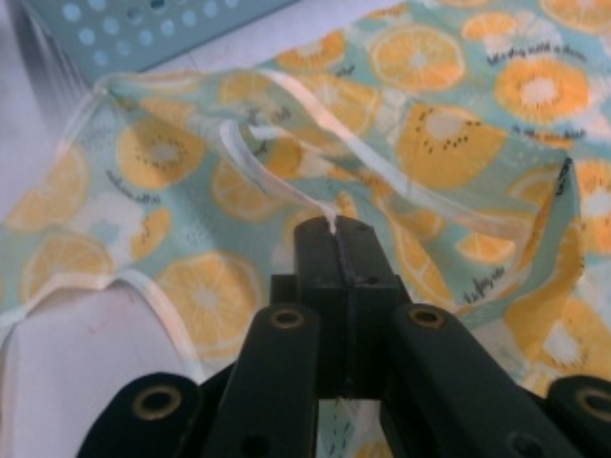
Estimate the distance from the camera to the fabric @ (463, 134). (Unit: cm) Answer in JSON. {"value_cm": 18.7}
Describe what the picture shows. A black gripper pinches the pale trim of a light blue-green fabric printed with orange and yellow fruit slices, with a perforated blue-grey plastic item behind it on a pale surface.
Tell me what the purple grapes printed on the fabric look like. The fabric isn't printed with purple grapes; it shows orange and yellow fruit slices.
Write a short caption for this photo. Gripper holding fruit-print fabric
